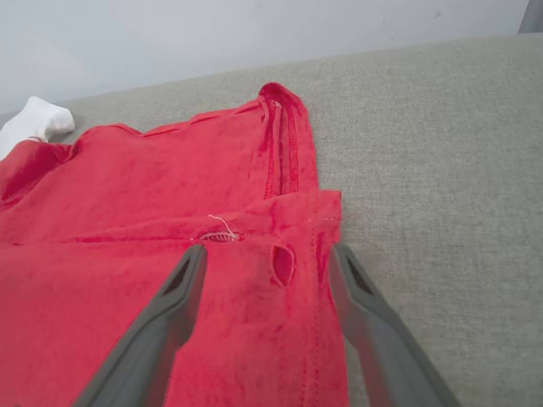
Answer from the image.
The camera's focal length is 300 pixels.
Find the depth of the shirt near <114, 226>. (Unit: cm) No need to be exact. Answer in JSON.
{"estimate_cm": 20}
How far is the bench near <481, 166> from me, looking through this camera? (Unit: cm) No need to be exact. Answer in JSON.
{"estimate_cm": 18}
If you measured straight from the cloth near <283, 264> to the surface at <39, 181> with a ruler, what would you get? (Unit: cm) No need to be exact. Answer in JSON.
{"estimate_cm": 24}
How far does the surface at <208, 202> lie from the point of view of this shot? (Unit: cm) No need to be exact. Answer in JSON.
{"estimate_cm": 20}
